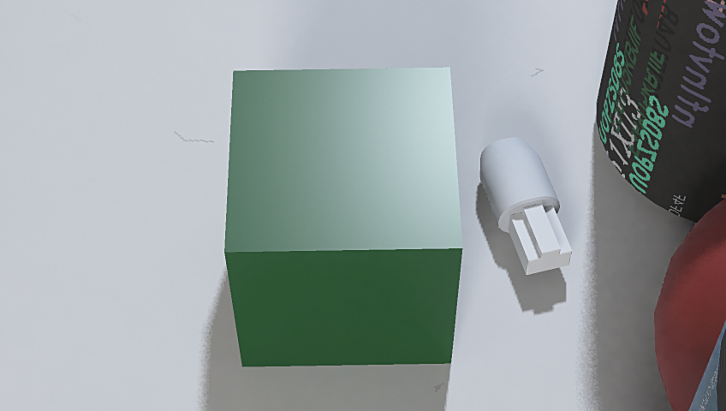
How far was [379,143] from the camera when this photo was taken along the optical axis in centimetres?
31.9

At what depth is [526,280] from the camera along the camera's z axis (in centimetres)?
35.9

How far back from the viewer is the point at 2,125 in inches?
15.32

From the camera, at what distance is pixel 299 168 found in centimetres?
31.5

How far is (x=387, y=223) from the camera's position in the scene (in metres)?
0.306

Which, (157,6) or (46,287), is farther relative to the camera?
(157,6)

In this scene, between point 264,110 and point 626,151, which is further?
point 626,151

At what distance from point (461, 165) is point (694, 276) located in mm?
97

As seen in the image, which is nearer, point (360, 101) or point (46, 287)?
point (360, 101)

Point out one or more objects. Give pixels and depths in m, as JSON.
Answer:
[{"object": "plug", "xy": [525, 204], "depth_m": 0.356}]

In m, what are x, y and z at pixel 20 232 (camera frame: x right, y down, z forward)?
(-0.091, 0.007, 0.368)

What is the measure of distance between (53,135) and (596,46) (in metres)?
0.157

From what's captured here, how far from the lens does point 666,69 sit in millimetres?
329

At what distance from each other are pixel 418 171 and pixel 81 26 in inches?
5.61

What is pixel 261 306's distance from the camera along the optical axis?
1.054 feet

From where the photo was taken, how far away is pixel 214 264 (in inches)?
14.26

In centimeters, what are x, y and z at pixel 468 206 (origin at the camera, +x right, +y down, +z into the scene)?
(2.8, 0.0, 37.2)
